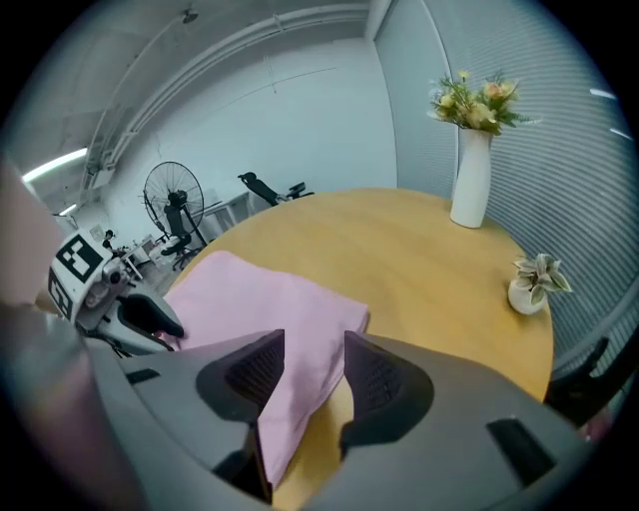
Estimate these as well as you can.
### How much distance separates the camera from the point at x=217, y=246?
50.5 cm.

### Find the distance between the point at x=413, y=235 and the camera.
30.6 cm or so.

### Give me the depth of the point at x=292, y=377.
The camera is 13.5 cm from the point at x=292, y=377.

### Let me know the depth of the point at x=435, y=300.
Maybe 17.4 cm.

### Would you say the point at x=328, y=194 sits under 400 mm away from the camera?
nope

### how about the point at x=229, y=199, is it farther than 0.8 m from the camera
yep

